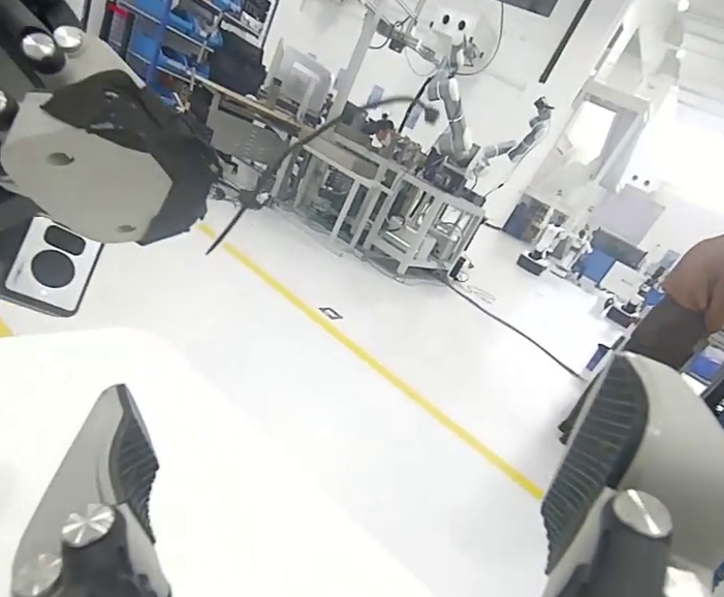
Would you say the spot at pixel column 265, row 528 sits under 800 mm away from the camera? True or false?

True.

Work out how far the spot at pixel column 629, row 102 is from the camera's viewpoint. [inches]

Approx. 216.7 in.

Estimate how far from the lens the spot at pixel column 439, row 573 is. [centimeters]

Approx. 133.9 cm.

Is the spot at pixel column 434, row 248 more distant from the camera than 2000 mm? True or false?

True.

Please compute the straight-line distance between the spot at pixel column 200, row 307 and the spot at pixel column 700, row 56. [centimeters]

Approx. 563.2 cm.

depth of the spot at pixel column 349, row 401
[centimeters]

Approx. 200.1 cm.

